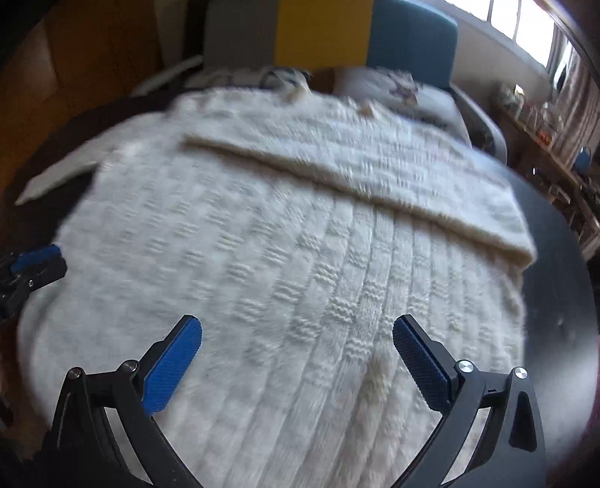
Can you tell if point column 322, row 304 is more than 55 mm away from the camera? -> Yes
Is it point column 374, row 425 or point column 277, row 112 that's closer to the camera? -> point column 374, row 425
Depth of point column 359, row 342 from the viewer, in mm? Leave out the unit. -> 121
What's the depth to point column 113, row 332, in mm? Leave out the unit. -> 110
